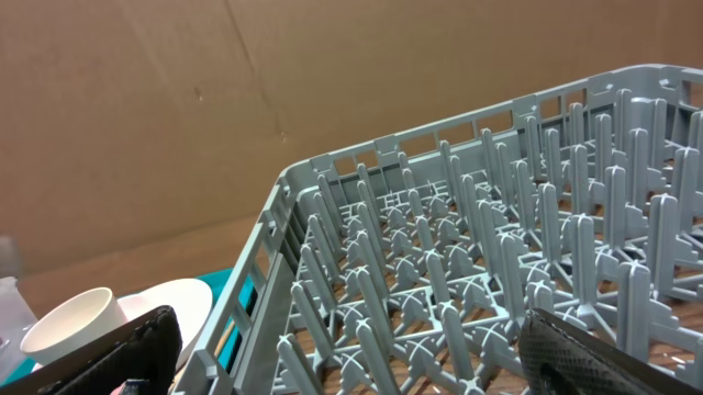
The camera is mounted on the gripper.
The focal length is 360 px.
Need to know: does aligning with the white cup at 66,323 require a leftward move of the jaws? Yep
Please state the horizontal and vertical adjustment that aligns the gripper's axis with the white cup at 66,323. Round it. Left 10 inches, down 7 inches
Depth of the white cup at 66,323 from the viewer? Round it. Approximately 13 inches
